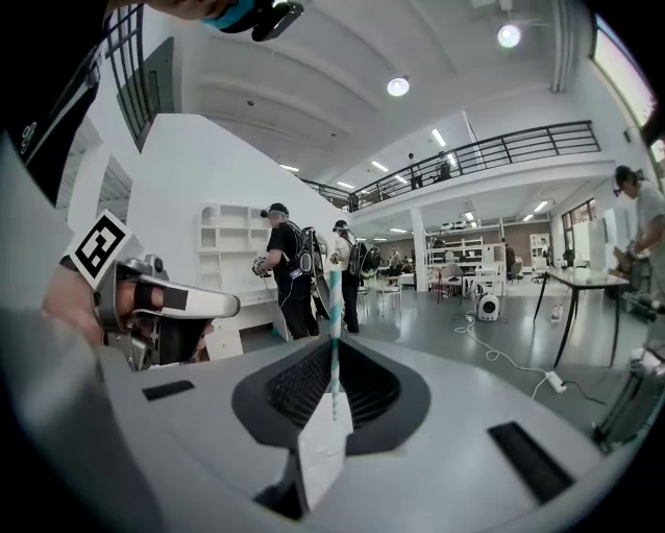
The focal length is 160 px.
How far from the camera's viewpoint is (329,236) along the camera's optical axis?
3.335 metres

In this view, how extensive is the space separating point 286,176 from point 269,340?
2.903 metres

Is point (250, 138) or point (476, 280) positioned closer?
point (476, 280)

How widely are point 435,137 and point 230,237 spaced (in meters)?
7.492

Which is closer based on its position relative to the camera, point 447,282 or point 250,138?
point 447,282

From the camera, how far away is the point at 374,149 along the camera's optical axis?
17.198ft

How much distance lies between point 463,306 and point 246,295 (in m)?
3.817

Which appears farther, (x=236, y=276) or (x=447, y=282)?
(x=447, y=282)

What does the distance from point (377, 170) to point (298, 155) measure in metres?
4.096

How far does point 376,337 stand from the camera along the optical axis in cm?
210.0

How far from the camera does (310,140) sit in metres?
5.784

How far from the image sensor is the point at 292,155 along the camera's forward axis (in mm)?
6685

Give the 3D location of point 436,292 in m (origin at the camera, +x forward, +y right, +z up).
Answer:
(3.983, 2.948, -0.753)

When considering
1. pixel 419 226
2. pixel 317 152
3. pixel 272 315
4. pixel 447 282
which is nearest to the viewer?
pixel 272 315

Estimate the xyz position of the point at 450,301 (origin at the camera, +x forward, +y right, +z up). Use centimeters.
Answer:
(299.0, 263.5, -80.3)

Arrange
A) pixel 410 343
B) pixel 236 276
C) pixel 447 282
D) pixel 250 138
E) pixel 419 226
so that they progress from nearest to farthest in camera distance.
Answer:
pixel 410 343 → pixel 236 276 → pixel 447 282 → pixel 419 226 → pixel 250 138

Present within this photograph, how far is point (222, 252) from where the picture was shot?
2010 mm

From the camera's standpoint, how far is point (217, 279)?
1932 millimetres

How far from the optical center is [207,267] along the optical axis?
1861mm

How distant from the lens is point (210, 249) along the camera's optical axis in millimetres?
1834

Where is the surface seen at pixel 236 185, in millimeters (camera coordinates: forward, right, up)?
(2143, -1555, 1301)

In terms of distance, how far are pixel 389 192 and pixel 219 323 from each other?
19.511 feet

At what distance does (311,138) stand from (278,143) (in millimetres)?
1477
